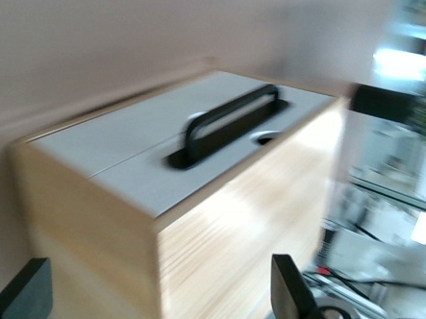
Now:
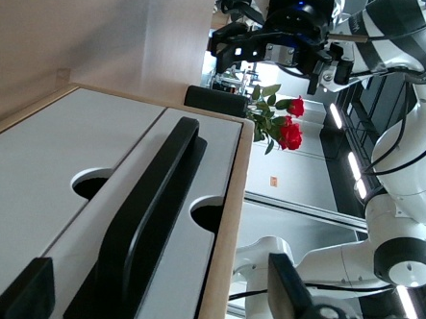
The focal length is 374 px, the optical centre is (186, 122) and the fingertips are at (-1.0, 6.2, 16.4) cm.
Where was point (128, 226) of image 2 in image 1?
[196, 122]
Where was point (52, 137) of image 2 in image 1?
[188, 96]
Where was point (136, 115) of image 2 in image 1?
[246, 86]
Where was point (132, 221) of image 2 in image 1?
[198, 121]
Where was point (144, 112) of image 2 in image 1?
[252, 84]
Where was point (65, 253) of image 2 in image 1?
[173, 141]
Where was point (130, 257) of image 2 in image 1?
[195, 136]
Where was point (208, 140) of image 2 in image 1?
[290, 103]
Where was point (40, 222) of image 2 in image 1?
[166, 130]
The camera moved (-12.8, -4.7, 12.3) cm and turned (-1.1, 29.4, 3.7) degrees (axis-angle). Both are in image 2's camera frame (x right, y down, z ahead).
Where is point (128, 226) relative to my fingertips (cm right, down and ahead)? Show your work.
Same point in image 1: (196, 122)
Lens distortion: small
Corrected for the turn = (196, 122) rotated by (1.1, -29.4, -3.7) degrees = (-12, 120)
Parallax in x = -12 − 128 = -140 px
Pixels from centre = -12 − 186 = -198 px
Depth = (focal length × move right − pixels from centre × move ahead) ÷ parallax = (374 × (-12.8) − (-198) × 12.3) ÷ (-140) = (-4787.2 − (-2435.4)) ÷ (-140) = -2351.8 ÷ (-140) = 16.8 cm
Right of the camera = (x − centre x) × depth ÷ focal length = (128 − 186) × 16.8 ÷ 374 = -2.6 cm
Down from the camera = (y − centre y) × depth ÷ focal length = (226 − 122) × 16.8 ÷ 374 = 4.7 cm
From the fingertips = (right, down, depth) − fingertips = (-2.6, 4.7, 16.8) − (-1.0, 6.2, 16.4) = (-1.6, -1.5, 0.4) cm
Between the fingers? maybe
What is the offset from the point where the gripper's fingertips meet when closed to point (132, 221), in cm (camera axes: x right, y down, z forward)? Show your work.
Same point in image 1: (198, 121)
Lens distortion: small
Corrected for the turn = (198, 121) rotated by (1.1, -29.4, -3.7) degrees = (-9, 119)
Parallax in x = -9 − 132 = -141 px
Pixels from centre = -9 − 186 = -195 px
Depth = (focal length × move right − pixels from centre × move ahead) ÷ parallax = (374 × (-12.8) − (-195) × 12.3) ÷ (-141) = (-4787.2 − (-2398.5)) ÷ (-141) = -2388.7 ÷ (-141) = 16.9 cm
Right of the camera = (x − centre x) × depth ÷ focal length = (132 − 186) × 16.9 ÷ 374 = -2.4 cm
Down from the camera = (y − centre y) × depth ÷ focal length = (221 − 122) × 16.9 ÷ 374 = 4.5 cm
From the fingertips = (right, down, depth) − fingertips = (-2.4, 4.5, 16.9) − (-1.0, 6.2, 16.4) = (-1.4, -1.7, 0.5) cm
Between the fingers? maybe
